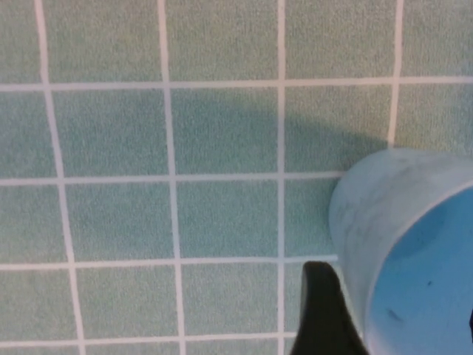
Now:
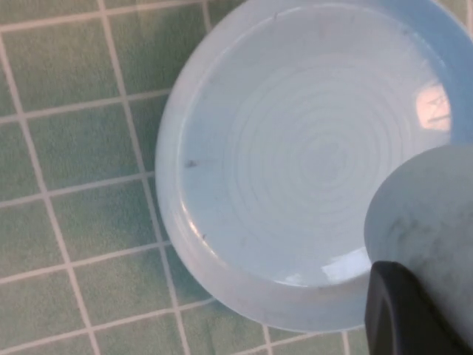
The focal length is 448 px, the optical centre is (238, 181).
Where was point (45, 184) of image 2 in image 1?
[401, 67]
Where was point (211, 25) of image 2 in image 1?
out of view
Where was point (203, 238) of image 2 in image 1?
out of view
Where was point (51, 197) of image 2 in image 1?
[402, 85]
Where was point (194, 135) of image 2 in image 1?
out of view
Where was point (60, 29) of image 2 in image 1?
out of view
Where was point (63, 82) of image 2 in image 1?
out of view
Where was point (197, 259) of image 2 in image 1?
out of view
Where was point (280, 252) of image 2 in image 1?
out of view
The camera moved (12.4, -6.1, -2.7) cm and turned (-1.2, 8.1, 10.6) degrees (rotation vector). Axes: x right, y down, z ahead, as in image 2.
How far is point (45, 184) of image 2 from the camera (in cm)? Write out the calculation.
Same point in image 1: (401, 67)
Lens distortion: small
With the camera's turn undone = (401, 67) rotated by (1.2, -8.1, -10.6) degrees = (310, 40)
Disparity in x = 310 - 45 = 265 px
Pixels from centre = 310 - 238 = 72 px
Depth = (focal length · move right - pixels from centre · move ahead) / disparity = (448 · 12.4 - 72 · (-2.7)) / 265 = (5555.2 - (-194.4)) / 265 = 5749.6 / 265 = 21.7 cm
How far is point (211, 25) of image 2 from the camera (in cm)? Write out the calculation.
Same point in image 1: out of view, so can't triangulate
Estimated depth ≈ 22.0 cm
